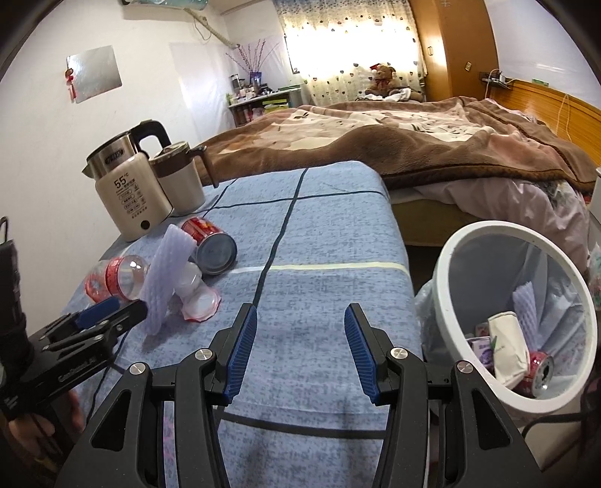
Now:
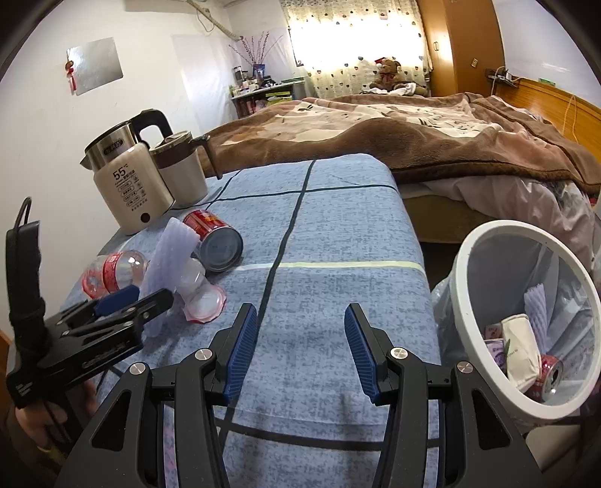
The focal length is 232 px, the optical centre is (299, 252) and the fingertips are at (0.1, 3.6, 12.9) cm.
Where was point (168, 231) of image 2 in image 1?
[167, 237]
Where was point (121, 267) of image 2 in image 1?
[123, 271]
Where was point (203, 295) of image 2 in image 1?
[200, 296]
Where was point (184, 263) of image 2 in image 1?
[182, 266]
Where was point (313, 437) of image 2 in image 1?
[298, 425]
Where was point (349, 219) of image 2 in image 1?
[336, 224]
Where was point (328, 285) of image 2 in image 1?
[314, 285]
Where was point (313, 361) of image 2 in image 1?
[299, 355]
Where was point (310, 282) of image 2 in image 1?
[298, 283]
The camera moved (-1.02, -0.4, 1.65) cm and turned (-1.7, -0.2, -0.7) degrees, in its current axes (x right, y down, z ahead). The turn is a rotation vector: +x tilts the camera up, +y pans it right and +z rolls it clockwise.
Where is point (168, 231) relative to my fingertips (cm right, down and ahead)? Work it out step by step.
Match in image 1: (167, 237)
Lens distortion: too large to triangulate
Depth by eye ≈ 17.8 cm
Right of the camera ≈ -11.3 cm
Down from the camera ≈ -1.9 cm
Offset = (right, down, depth) − fingertips = (-11.3, -1.9, 17.8) − (0.1, 3.6, 12.9) = (-11.4, -5.5, 4.9) cm
Between the fingers? no
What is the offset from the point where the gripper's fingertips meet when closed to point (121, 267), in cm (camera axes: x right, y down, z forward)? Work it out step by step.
Match in image 1: (123, 271)
Lens distortion: too large to triangulate
Depth by eye ≈ 20.9 cm
Right of the camera ≈ -20.4 cm
Down from the camera ≈ 1.7 cm
Offset = (right, down, depth) − fingertips = (-20.4, 1.7, 20.9) − (0.1, 3.6, 12.9) = (-20.5, -1.9, 8.0) cm
Between the fingers? no
